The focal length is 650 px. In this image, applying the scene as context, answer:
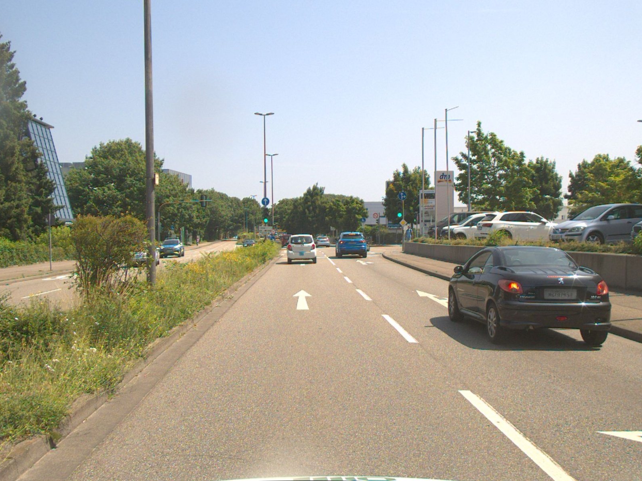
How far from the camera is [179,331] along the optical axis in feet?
31.8

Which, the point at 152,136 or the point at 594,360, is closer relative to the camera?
the point at 594,360

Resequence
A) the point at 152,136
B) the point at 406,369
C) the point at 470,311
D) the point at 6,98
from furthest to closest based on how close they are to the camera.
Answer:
1. the point at 6,98
2. the point at 152,136
3. the point at 470,311
4. the point at 406,369

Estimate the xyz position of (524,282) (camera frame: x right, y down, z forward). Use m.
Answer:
(2.75, 0.54, 8.80)

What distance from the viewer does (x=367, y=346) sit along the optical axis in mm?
9130

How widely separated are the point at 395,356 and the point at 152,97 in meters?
6.60

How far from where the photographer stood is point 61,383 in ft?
16.5

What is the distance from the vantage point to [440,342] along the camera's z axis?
31.4 feet

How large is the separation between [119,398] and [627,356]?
638 centimetres

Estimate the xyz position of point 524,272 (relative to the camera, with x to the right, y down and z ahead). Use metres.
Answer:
(2.79, 0.42, 8.95)

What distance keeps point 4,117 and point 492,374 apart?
164ft

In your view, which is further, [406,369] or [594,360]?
[594,360]

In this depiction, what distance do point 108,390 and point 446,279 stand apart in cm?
1914

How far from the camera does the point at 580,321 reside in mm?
8593

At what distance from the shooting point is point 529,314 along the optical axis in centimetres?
859

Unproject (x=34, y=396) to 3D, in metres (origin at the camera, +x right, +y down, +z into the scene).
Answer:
(-2.14, 1.11, 4.81)

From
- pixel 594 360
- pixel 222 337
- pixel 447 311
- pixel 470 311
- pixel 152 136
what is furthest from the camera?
pixel 447 311

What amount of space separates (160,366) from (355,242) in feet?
110

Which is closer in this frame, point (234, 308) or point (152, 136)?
point (152, 136)

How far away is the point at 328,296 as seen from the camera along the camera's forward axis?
1648 cm

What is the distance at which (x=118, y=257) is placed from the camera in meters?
9.50

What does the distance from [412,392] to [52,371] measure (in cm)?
338

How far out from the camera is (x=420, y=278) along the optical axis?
22998 millimetres
